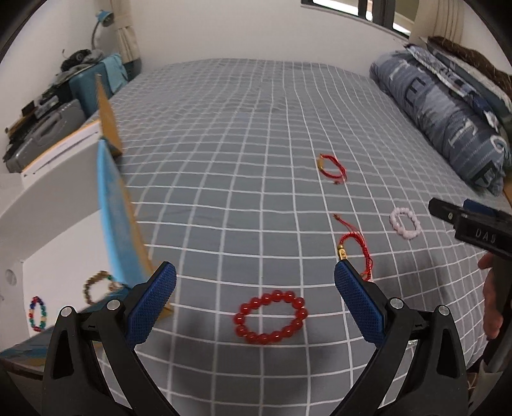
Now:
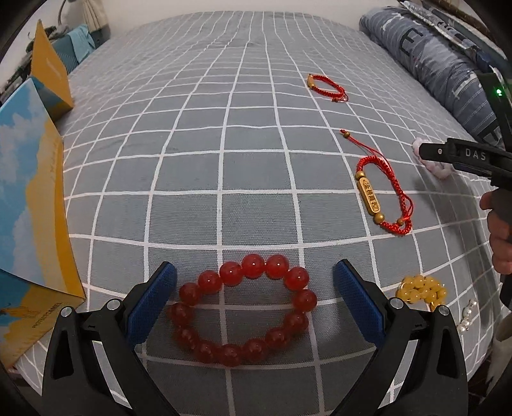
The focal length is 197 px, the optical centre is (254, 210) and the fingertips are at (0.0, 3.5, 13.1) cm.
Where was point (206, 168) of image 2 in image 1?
[252, 241]
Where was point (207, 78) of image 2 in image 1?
[245, 157]
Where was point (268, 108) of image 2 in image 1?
[288, 195]
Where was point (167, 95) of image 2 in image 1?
[216, 172]
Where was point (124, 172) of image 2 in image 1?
[199, 237]
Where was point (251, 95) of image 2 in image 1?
[277, 181]
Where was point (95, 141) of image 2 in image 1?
[164, 204]
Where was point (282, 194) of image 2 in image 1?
[294, 259]
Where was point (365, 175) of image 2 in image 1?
[343, 247]
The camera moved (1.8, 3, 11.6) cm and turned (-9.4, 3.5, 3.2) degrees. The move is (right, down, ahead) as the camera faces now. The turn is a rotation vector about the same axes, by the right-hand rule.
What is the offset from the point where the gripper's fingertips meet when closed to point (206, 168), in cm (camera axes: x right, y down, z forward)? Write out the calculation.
Same point in image 1: (252, 241)
Lens distortion: small
With the camera's turn undone = (252, 241) rotated by (9.4, -3.5, -3.2) degrees = (241, 209)
Parallax in y = 209 - 168 = 41 px
Pixels from centre = 209 - 210 = -1 px
Depth = (focal length × move down - pixels from centre × move ahead) / parallax = (197 × 3 - (-1) × 11.6) / 41 = (591 - (-11.6)) / 41 = 602.6 / 41 = 14.7 cm
Right of the camera = (x - centre x) × depth / focal length = (206 - 254) × 14.7 / 197 = -3.6 cm
Down from the camera = (y - centre y) × depth / focal length = (168 - 210) × 14.7 / 197 = -3.1 cm
Offset = (right, down, depth) - fingertips = (-3.6, -3.1, 14.7) - (0.0, 3.5, 13.1) = (-3.6, -6.6, 1.6) cm
If I closed now, would that point be between the fingertips? no
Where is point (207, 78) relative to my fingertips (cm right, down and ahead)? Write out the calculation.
Same point in image 1: (245, 157)
Lens distortion: too large to triangulate
Estimated depth ≈ 22.9 cm
Right of the camera ≈ -6.7 cm
Down from the camera ≈ -18.7 cm
Offset = (right, down, depth) - fingertips = (-6.7, -18.7, 22.9) - (0.0, 3.5, 13.1) = (-6.7, -22.2, 9.8) cm
If I closed now, would that point be between the fingertips? no
